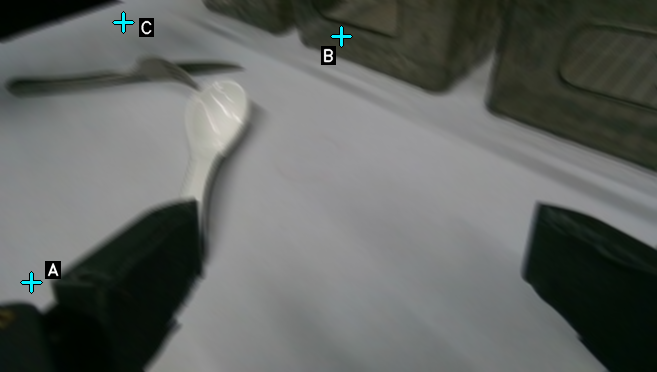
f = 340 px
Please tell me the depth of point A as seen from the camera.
17.0 cm
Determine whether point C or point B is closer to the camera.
point B
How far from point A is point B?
24.7 cm
